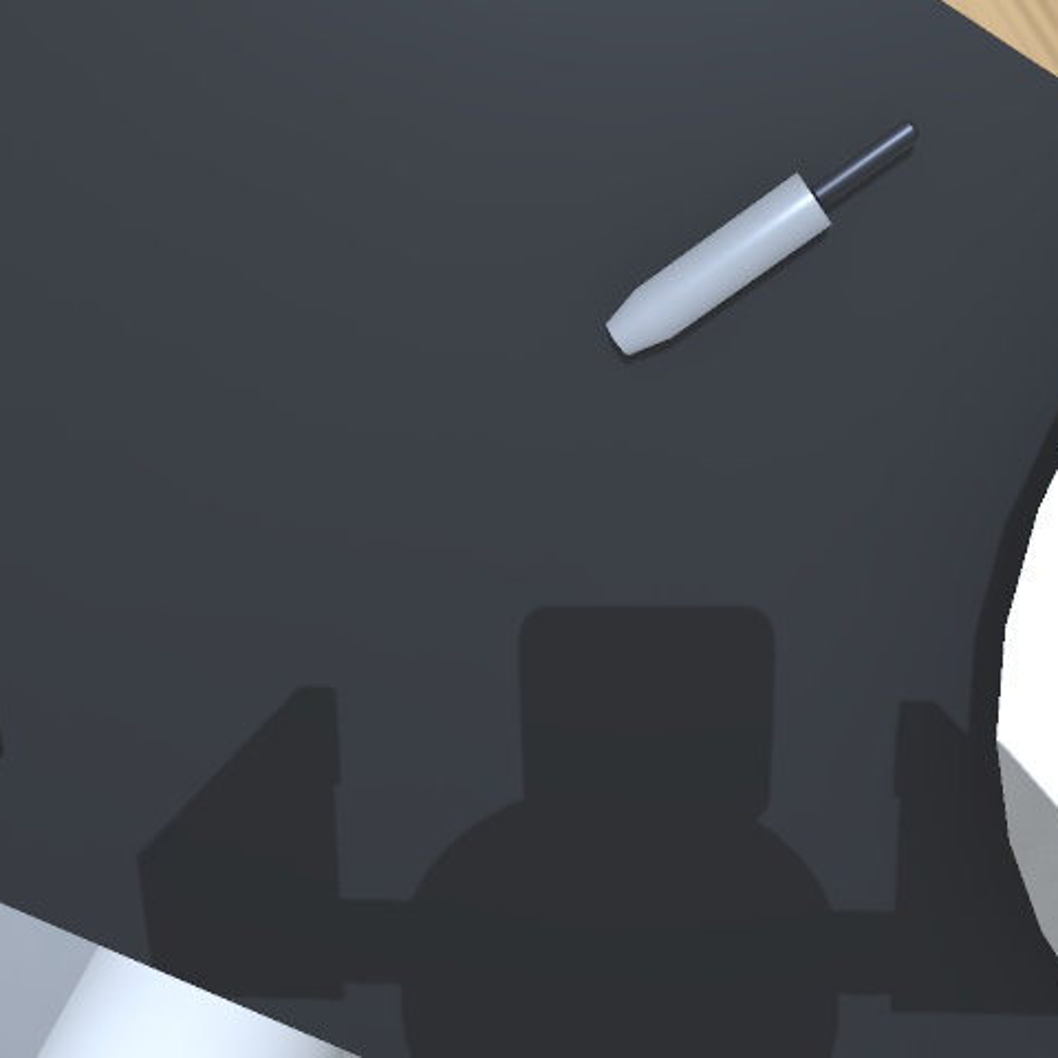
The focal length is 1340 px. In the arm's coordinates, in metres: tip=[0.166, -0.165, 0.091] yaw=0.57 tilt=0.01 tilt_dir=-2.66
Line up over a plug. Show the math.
Plug: at (746, 247)
Where the gripper would land: (619, 337)
Gap right in the picture ≈ 0.018 m
Gap up in the picture ≈ 0.017 m
Picture right, in the arm's axes = (cos(yaw), sin(yaw)) = (cos(0.57), sin(0.57)) = (0.842, 0.540)
Picture up, in the arm's axes = (-sin(yaw), cos(yaw)) = (-0.540, 0.842)
Move = gap right · picture right + gap up · picture up = 0.018 · (0.842, 0.540) + 0.017 · (-0.540, 0.842) = (0.006, 0.024) m
New position = tip + move = (0.166, -0.165) + (0.006, 0.024) = (0.172, -0.141) m
Distance to move = √(0.006² + 0.024²) = 0.025 m
Lined up before the move (within 0.02 m)? 0.025 ≥ 0.02, so no
